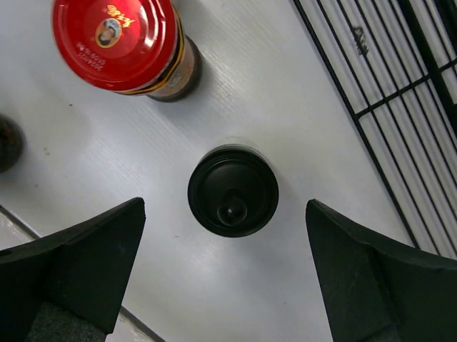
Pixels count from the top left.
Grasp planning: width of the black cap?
5.9 cm
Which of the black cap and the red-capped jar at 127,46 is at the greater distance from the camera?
The black cap
